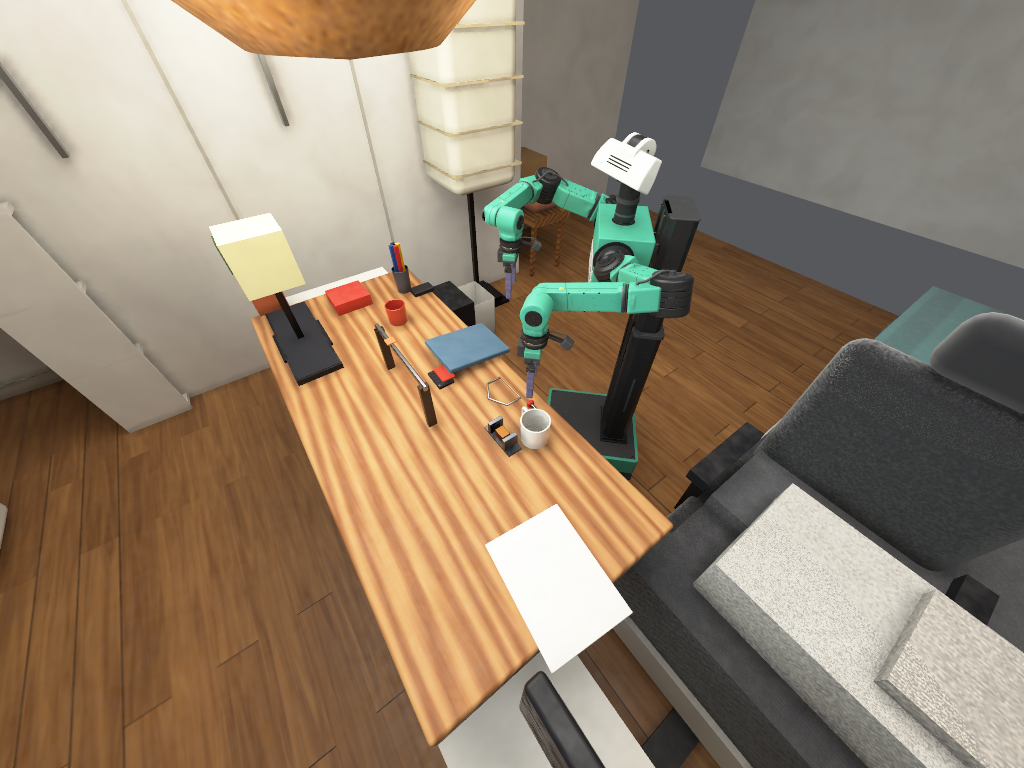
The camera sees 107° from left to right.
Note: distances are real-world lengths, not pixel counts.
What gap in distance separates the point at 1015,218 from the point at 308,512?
585.4cm

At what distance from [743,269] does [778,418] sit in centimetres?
171.9

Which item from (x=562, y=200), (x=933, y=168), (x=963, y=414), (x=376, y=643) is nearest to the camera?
(x=963, y=414)

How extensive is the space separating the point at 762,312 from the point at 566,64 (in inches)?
99.94

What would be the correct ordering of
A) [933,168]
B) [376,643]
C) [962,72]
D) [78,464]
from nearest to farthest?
[376,643], [78,464], [962,72], [933,168]

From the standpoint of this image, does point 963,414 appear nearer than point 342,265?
Yes

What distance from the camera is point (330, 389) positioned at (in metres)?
1.32

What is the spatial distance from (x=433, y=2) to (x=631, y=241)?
2.334 feet

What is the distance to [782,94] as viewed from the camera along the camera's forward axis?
13.620ft

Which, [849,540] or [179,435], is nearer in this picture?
[849,540]

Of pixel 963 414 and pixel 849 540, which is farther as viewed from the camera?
pixel 849 540

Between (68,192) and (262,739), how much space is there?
217.7 centimetres

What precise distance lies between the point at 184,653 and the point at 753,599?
1.92 m

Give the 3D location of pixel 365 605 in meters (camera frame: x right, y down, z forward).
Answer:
(-0.586, 0.887, 1.517)

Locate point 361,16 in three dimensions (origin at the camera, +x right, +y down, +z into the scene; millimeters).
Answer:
(-193, -471, 486)

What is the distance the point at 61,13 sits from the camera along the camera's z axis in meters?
1.28

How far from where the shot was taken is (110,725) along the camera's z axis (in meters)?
1.27

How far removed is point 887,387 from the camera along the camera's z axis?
925 mm

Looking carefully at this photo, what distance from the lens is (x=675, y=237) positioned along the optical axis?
1.07 metres

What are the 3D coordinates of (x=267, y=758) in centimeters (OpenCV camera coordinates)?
(-78.6, 120.3, 121.8)

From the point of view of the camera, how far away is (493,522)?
3.267 feet

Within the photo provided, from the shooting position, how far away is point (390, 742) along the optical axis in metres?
1.24

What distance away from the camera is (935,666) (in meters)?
0.77
